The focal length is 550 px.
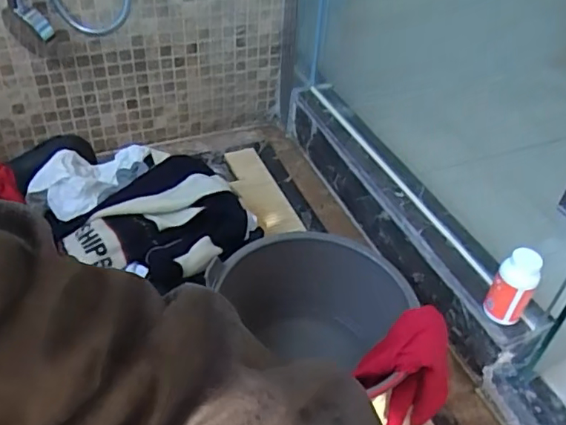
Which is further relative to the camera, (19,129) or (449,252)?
(19,129)

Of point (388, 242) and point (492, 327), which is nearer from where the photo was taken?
point (492, 327)

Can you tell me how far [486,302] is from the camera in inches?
31.06

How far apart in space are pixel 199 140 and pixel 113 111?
227 millimetres

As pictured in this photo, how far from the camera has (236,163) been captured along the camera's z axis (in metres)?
1.284

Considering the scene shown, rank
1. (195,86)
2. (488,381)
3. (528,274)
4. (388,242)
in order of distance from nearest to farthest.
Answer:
(528,274) < (488,381) < (388,242) < (195,86)

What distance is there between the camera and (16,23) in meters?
1.263

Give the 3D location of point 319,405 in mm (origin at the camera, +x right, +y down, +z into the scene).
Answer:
(17, 88, 254)

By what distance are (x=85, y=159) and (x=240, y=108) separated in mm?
517

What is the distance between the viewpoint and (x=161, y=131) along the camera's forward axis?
1.420 m

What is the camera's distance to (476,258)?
35.23 inches

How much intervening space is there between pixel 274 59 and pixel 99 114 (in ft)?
1.571

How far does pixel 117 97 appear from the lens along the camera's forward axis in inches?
55.96

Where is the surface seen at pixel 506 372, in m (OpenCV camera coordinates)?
(0.320, 0.229, 0.793)

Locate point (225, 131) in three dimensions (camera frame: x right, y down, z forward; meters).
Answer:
(-0.152, -0.214, 1.471)

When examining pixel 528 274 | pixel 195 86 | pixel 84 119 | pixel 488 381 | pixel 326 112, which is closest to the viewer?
pixel 528 274

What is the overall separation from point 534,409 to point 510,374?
0.185ft

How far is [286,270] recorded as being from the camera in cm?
76.9

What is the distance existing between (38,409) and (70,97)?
1291mm

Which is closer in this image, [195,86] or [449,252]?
[449,252]

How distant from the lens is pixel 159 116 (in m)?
1.412

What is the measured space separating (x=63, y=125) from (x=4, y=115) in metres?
0.148

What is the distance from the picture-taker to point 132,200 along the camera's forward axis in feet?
2.846
